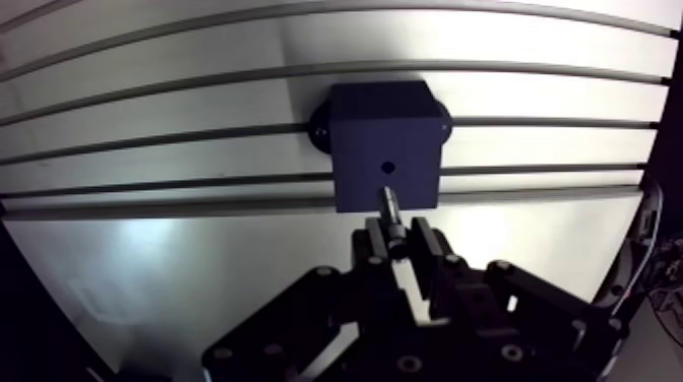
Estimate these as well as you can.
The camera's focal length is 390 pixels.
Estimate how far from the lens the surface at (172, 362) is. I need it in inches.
Approximately 22.2 inches.

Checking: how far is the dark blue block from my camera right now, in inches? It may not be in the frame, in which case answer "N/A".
Approximately 9.8 inches.

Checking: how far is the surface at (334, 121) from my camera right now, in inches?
Approximately 9.6 inches.

